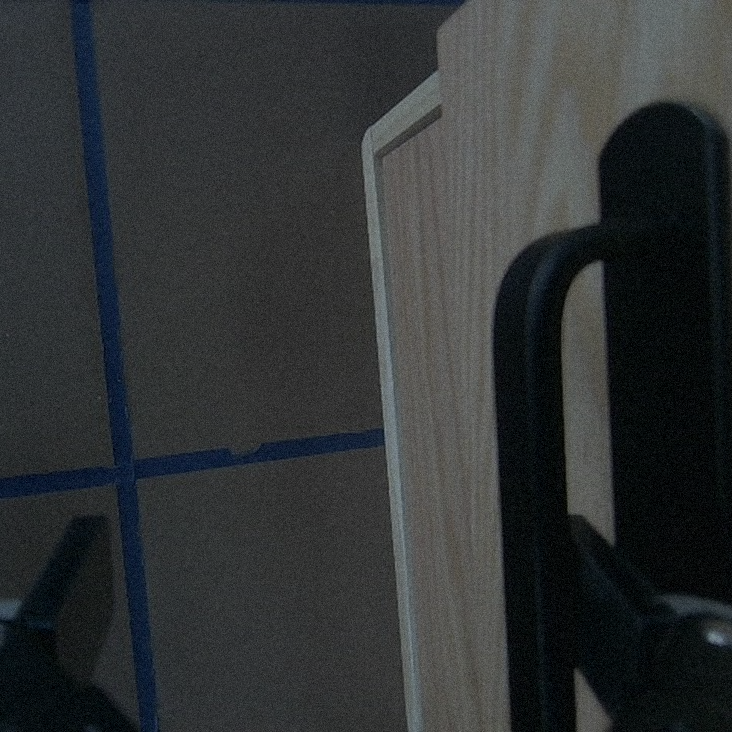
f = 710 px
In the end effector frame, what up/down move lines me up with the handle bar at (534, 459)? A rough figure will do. 3 cm up.
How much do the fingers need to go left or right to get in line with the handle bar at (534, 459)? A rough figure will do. 4 cm right.
